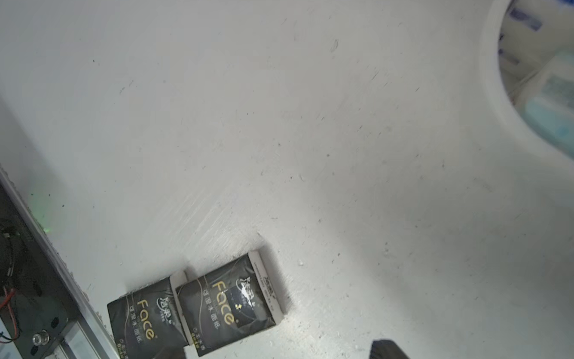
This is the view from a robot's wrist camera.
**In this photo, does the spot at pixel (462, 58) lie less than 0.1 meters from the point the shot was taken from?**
no

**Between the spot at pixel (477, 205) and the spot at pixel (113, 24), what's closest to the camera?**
spot at pixel (477, 205)

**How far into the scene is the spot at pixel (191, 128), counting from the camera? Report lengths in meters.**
0.212

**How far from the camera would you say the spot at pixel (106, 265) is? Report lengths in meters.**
0.220

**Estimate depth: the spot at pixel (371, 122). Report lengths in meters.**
0.187

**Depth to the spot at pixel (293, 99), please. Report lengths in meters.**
0.198

